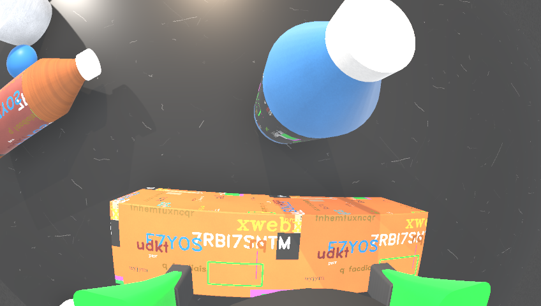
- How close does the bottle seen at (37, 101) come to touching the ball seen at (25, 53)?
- 1.1 centimeters
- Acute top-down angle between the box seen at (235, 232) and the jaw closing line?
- 2 deg
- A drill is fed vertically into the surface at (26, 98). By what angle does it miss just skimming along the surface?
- 69 deg
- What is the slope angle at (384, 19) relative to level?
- 0 deg
